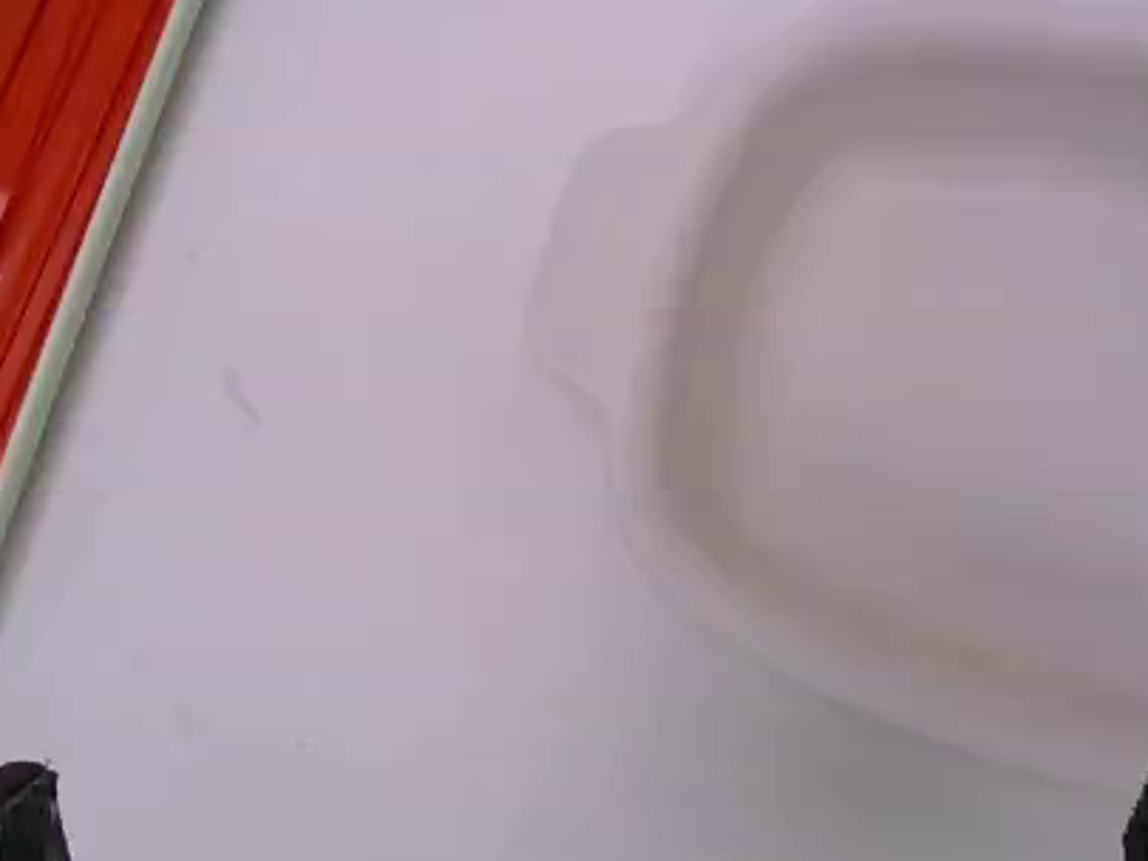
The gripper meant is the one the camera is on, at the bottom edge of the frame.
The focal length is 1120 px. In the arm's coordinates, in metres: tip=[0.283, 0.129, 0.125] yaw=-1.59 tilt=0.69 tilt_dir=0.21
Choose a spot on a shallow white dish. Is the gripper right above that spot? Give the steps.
Shallow white dish: pixel (1038, 372)
Going straight down, the gripper lands at: (740, 721)
Gap right in the image ≈ 0.070 m
Gap up in the image ≈ 0.075 m
Image right, in the arm's axes = (cos(yaw), sin(yaw)) = (cos(-1.59), sin(-1.59)) = (-0.019, -1.000)
Image up, in the arm's axes = (-sin(yaw), cos(yaw)) = (1.000, -0.019)
Move = gap right × image right + gap up × image up = 0.070 × (-0.019, -1.000) + 0.075 × (1.000, -0.019) = (0.074, -0.071) m
Target = tip + move = (0.283, 0.129) + (0.074, -0.071) = (0.357, 0.058) m
Distance to move = √(0.074² + (-0.071)²) = 0.103 m
Lined up (within 0.02 m)? 0.103 ≥ 0.02, so no
